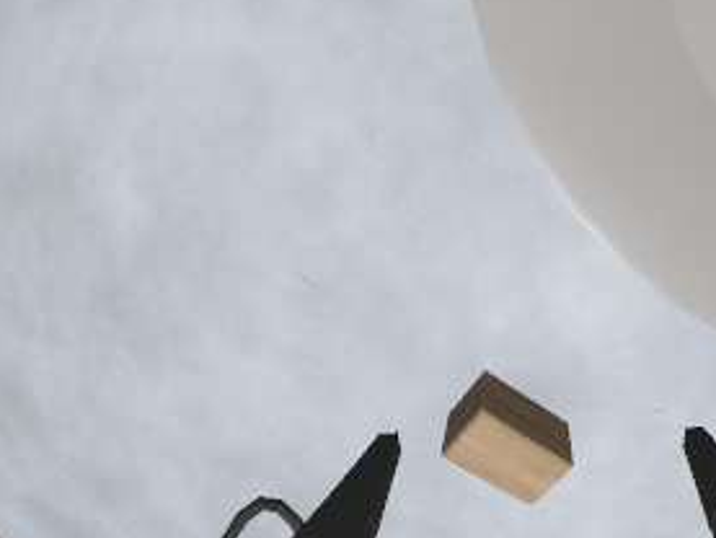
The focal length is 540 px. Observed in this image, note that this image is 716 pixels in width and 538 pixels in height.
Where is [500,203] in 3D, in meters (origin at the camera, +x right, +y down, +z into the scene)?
(0.040, -0.019, 0.151)

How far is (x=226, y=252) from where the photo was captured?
0.18 meters

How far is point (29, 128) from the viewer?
0.19m

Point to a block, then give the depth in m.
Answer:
(507, 441), 0.147 m

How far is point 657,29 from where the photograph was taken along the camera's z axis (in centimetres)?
11.7

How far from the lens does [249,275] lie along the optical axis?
0.18 metres

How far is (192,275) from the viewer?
0.613ft

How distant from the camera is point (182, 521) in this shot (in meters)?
0.24

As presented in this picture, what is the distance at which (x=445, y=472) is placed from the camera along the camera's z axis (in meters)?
0.19

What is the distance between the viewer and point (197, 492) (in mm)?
226
